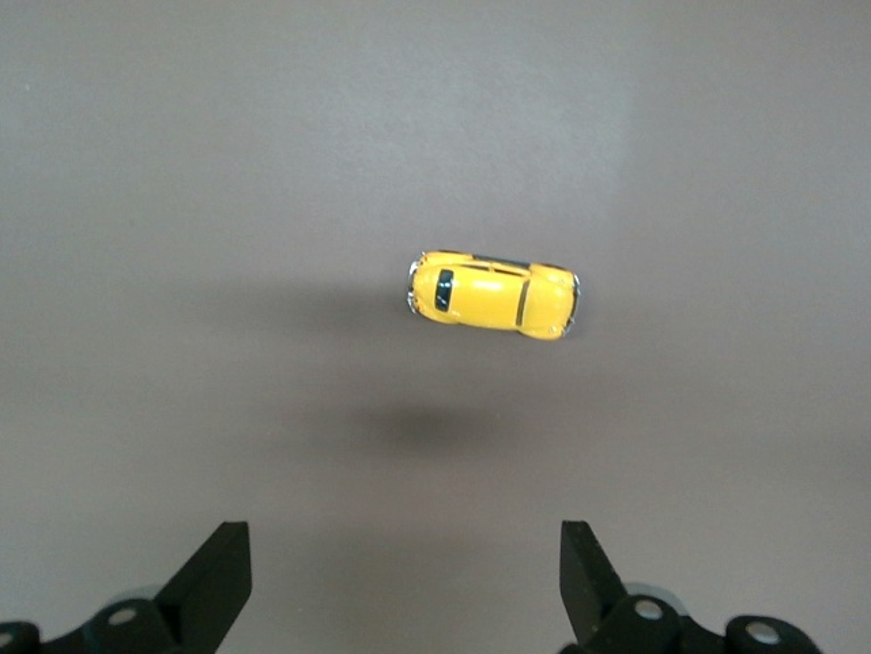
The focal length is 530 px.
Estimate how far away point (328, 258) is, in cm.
35.1
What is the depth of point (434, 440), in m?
0.381
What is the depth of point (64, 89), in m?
0.326
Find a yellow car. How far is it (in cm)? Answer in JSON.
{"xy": [455, 286], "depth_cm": 32.7}
